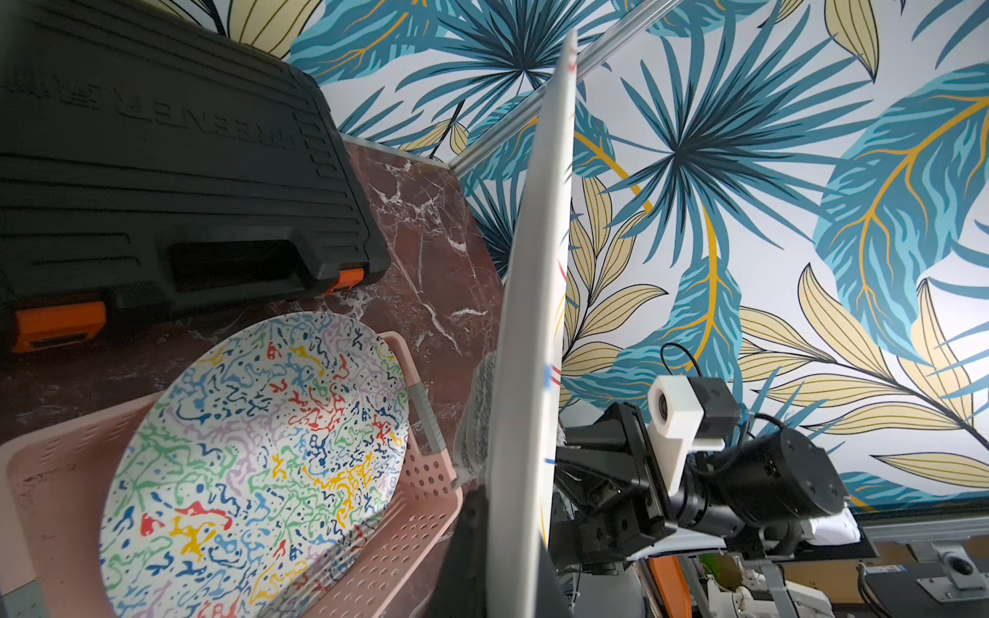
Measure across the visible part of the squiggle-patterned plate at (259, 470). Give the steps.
Real span: about 24.8 cm
Opposite edges: (119, 465), (402, 465)
Span in the image = 402 - 119 = 283 px
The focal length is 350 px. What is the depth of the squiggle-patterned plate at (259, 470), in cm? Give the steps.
Distance = focal length * real span / span in the image = 350 * 24.8 / 283 = 30.7 cm
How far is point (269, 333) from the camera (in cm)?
27.9
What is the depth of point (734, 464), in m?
0.282
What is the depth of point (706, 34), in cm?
64.8
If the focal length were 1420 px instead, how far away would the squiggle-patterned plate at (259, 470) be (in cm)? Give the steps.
Distance = focal length * real span / span in the image = 1420 * 24.8 / 283 = 124.4 cm
